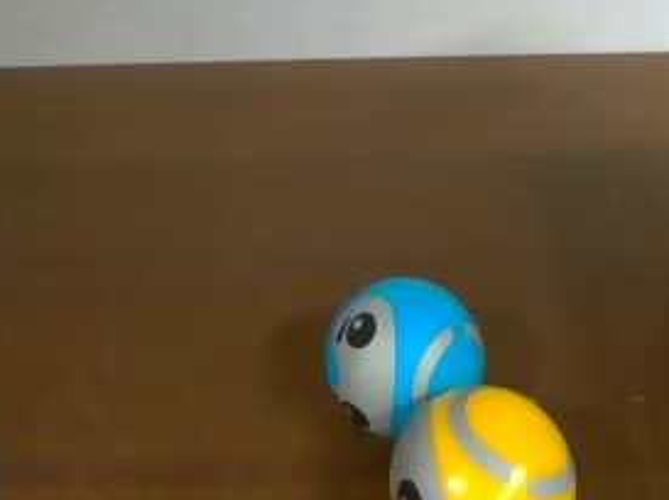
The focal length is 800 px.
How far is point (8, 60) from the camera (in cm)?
63.4
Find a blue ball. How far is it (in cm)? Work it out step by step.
Location: (405, 346)
Edge pixels: (333, 392), (463, 309)
Apparent size = sqrt((463 - 333)^2 + (392 - 309)^2) = 154 px
True size: about 5.6 cm
Depth = focal length * true size / apparent size = 800 * 5.6 / 154 = 29.1 cm
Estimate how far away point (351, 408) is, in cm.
28.5
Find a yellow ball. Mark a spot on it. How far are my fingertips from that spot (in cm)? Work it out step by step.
Where the fingertips would meet: at (365, 443), depth: about 9.5 cm
Yellow ball: at (481, 457), depth: about 23.3 cm
Ahead = object depth - fingertip depth = 23.3 - 9.5 = 13.8 cm
Right of the fingertips: about 3.3 cm
Down from the fingertips: about 5.3 cm
Straight-line distance = sqrt(ahead^2 + right^2 + down^2) = sqrt(13.8^2 + 3.3^2 + 5.3^2) = 15.1 cm
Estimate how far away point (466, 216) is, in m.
0.436
